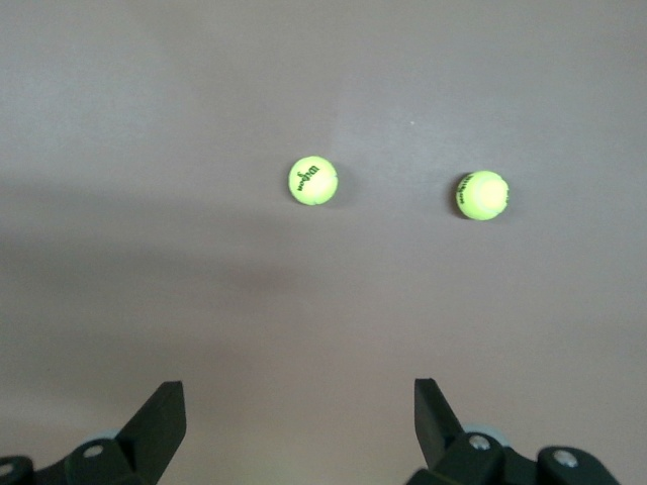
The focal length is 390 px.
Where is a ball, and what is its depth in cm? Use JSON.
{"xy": [481, 192], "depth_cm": 53.2}
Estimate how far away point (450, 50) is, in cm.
55.0
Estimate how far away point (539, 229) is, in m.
0.586
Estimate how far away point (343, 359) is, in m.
0.631
